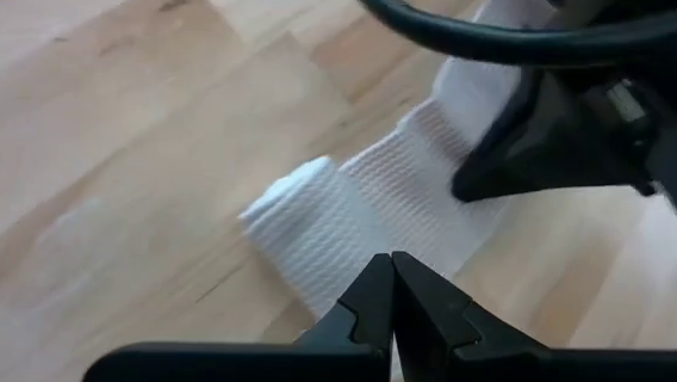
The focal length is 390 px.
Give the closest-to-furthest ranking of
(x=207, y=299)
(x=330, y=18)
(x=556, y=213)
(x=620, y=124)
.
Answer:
(x=620, y=124) < (x=207, y=299) < (x=330, y=18) < (x=556, y=213)

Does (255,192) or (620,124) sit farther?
(255,192)

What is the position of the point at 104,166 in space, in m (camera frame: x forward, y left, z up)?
(0.142, 0.085, 0.009)

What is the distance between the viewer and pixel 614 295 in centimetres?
22.8

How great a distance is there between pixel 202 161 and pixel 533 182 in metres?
0.140

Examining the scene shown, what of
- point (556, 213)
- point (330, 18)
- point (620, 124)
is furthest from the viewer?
point (556, 213)

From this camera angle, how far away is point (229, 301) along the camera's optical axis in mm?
150

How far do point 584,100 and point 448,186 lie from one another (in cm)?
7.5

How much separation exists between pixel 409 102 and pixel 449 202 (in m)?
0.054

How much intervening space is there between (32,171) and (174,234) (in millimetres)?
50

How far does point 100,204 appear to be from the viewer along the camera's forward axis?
14.0cm

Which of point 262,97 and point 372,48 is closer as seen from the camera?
point 262,97

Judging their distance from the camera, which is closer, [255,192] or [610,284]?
[255,192]

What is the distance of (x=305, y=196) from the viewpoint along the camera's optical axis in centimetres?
16.3

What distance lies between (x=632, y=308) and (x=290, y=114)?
24.1 centimetres

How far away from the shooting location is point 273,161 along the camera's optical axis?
6.48 inches

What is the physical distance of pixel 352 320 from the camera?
66 millimetres

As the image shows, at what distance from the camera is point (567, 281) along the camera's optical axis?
0.216 m

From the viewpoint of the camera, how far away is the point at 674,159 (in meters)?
0.103

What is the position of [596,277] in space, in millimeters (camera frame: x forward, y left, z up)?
(225, -156, -52)

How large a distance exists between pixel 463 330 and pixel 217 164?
0.121 m

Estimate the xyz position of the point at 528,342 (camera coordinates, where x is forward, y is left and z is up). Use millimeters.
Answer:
(59, -30, -24)

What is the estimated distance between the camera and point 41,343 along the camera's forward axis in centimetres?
12.8
